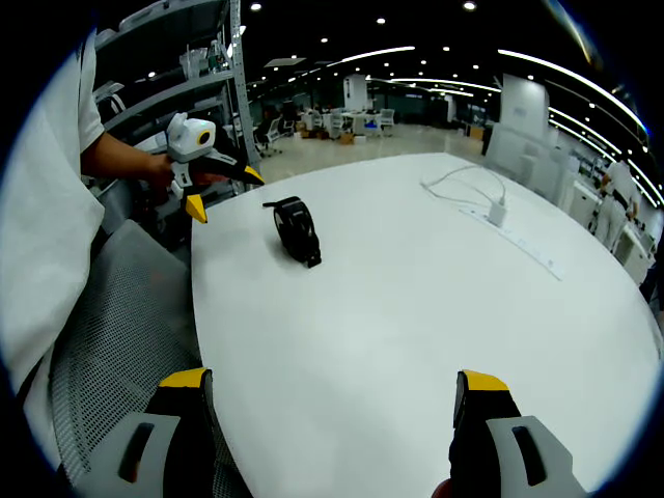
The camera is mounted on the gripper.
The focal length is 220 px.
**Estimate the real-world distance between the spot at pixel (154, 268) and the spot at pixel (390, 380).**
36.9 cm

**Depth of the spot at pixel (390, 380) from the viewer?**
19.3 cm

**From the viewpoint of this shot, is the spot at pixel (238, 370) under 10 cm away?**
No

